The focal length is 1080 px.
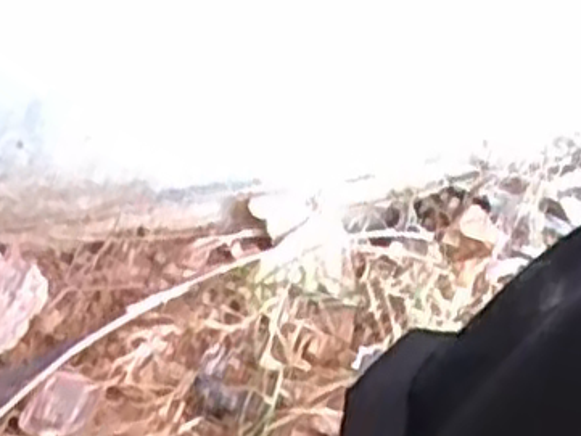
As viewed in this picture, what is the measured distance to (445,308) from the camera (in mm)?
834

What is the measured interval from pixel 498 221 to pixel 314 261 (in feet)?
0.537

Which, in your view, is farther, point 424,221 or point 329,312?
point 424,221

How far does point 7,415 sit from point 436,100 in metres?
0.509

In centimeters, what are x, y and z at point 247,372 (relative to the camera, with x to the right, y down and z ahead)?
(-3.2, 11.5, 80.8)

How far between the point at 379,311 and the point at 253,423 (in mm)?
128

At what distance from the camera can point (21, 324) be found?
2.605ft

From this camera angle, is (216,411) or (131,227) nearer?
(216,411)

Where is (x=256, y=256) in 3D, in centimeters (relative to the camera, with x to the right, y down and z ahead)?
(-2.7, 3.1, 87.6)

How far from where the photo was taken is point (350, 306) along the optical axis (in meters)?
0.860

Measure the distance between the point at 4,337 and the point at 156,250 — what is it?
148 millimetres

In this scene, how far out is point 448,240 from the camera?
896 millimetres

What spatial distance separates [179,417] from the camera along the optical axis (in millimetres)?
766

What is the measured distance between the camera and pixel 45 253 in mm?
870

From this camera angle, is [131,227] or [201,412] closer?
[201,412]

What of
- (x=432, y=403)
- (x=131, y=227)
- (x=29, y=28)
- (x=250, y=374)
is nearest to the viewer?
(x=432, y=403)

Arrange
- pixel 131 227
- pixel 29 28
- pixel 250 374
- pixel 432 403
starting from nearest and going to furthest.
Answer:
pixel 432 403, pixel 29 28, pixel 250 374, pixel 131 227

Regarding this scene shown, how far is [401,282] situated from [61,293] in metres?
0.267

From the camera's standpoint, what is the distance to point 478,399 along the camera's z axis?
38.4 centimetres

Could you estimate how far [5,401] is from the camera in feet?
2.517

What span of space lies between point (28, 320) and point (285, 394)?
19.5 cm

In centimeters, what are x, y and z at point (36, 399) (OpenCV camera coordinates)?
(-17.8, 12.8, 77.1)

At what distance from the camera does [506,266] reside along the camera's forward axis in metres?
0.871
